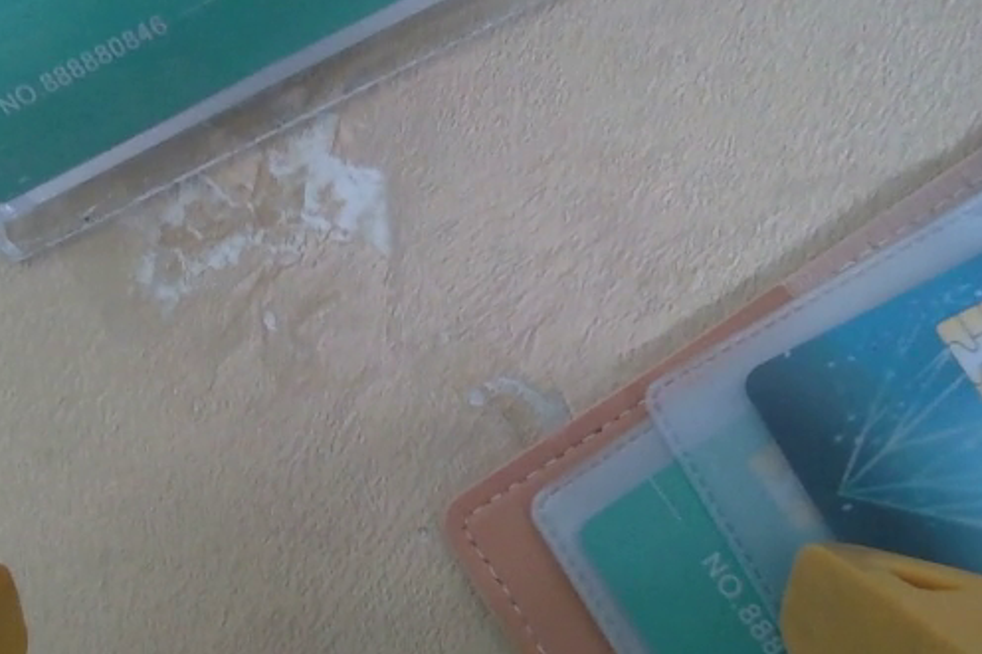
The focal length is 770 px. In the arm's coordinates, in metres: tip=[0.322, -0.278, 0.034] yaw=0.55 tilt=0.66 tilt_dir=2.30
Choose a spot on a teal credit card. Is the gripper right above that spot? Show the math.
Teal credit card: at (693, 609)
Going straight down, the gripper lands at: (411, 566)
Gap right in the image: about 0.036 m
Gap up in the image: about -0.004 m
Image right, in the arm's axes = (cos(yaw), sin(yaw)) = (cos(0.55), sin(0.55)) = (0.853, 0.523)
Image up, in the arm's axes = (-sin(yaw), cos(yaw)) = (-0.523, 0.853)
Move = gap right * image right + gap up * image up = 0.036 * (0.853, 0.523) + (-0.004) * (-0.523, 0.853) = (0.033, 0.015) m
New position = tip + move = (0.322, -0.278) + (0.033, 0.015) = (0.355, -0.263) m
Distance to move = sqrt(0.033^2 + 0.015^2) = 0.036 m
Lined up (within 0.02 m)? 0.036 >= 0.02, so no
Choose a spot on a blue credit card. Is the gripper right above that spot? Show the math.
Blue credit card: at (931, 431)
Going straight down, the gripper lands at: (411, 566)
Gap right in the image: about 0.065 m
Gap up in the image: about 0.019 m
Image right, in the arm's axes = (cos(yaw), sin(yaw)) = (cos(0.55), sin(0.55)) = (0.853, 0.523)
Image up, in the arm's axes = (-sin(yaw), cos(yaw)) = (-0.523, 0.853)
Move = gap right * image right + gap up * image up = 0.065 * (0.853, 0.523) + 0.019 * (-0.523, 0.853) = (0.046, 0.050) m
New position = tip + move = (0.322, -0.278) + (0.046, 0.050) = (0.368, -0.228) m
Distance to move = sqrt(0.046^2 + 0.050^2) = 0.068 m
Lined up (within 0.02 m)? 0.068 >= 0.02, so no
